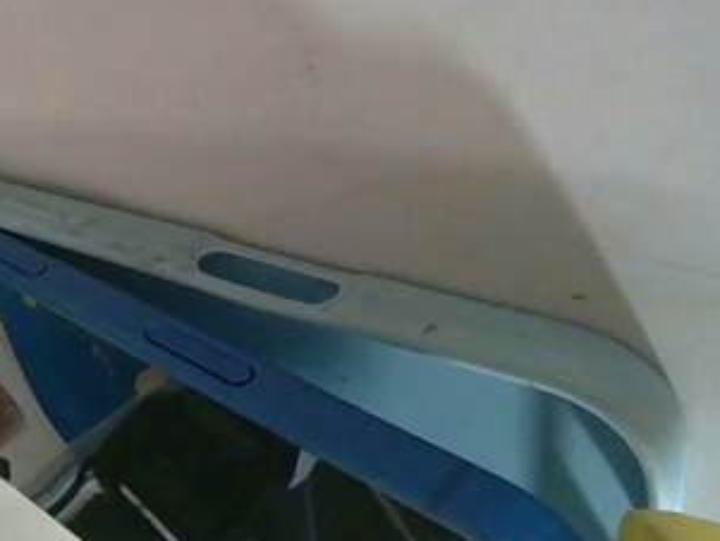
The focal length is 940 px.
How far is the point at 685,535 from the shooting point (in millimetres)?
88

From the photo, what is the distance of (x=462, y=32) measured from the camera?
9.8cm

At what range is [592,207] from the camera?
10.1 cm

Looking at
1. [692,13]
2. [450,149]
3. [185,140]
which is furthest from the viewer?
[185,140]

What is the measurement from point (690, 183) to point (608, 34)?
1.7 cm

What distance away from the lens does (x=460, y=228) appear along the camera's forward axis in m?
0.11

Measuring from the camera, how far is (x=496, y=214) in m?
0.11

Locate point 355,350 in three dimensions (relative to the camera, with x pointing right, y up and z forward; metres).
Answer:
(-0.001, -0.010, 0.114)

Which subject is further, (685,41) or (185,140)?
(185,140)

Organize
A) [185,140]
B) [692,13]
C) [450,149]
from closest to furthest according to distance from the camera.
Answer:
1. [692,13]
2. [450,149]
3. [185,140]

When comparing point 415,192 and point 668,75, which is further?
point 415,192

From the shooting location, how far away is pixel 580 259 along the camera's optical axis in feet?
0.35

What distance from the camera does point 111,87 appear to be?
0.425 ft

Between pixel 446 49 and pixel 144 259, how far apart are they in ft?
0.18

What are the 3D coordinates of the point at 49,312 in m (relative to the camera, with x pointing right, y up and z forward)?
(-0.053, -0.007, 0.155)

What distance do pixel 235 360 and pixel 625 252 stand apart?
4.8 centimetres

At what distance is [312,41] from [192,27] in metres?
0.02

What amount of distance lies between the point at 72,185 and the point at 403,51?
0.222 ft

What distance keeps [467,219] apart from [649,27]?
3.1 cm

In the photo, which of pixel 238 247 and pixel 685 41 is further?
pixel 238 247

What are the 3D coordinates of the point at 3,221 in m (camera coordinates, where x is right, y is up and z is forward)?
(-0.057, 0.008, 0.145)

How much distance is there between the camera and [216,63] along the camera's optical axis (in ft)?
0.38

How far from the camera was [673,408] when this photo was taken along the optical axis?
10.8 cm
